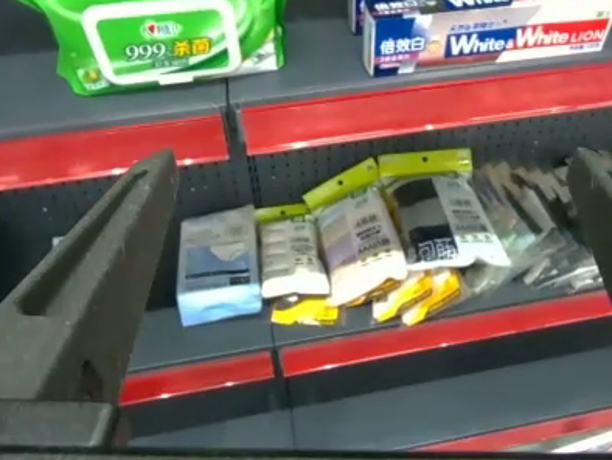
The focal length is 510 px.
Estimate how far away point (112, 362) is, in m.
0.089
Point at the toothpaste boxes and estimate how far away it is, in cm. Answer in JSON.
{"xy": [488, 31], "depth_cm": 42.9}
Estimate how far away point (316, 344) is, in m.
0.696
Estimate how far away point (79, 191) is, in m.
0.786
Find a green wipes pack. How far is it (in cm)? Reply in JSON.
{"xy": [154, 13], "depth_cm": 38.5}
